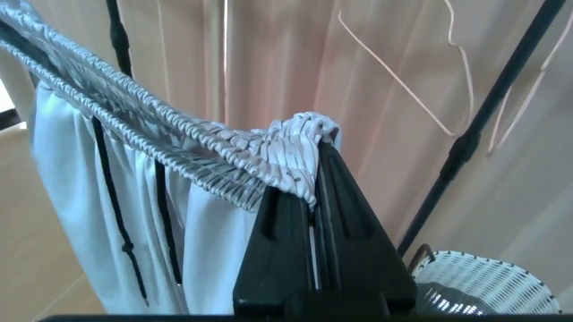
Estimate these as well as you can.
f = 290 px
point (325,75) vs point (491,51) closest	point (491,51)
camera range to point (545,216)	82.3 centimetres
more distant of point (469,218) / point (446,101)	point (469,218)
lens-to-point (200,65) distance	91.7 centimetres
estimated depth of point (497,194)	83.5 centimetres
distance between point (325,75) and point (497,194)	60.2 centimetres
